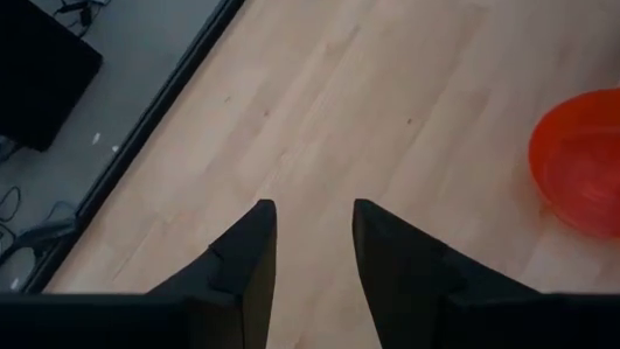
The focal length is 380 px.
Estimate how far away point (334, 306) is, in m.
0.356
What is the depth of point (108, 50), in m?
2.097
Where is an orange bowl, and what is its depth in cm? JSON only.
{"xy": [596, 161], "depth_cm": 31.1}
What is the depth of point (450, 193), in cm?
35.3
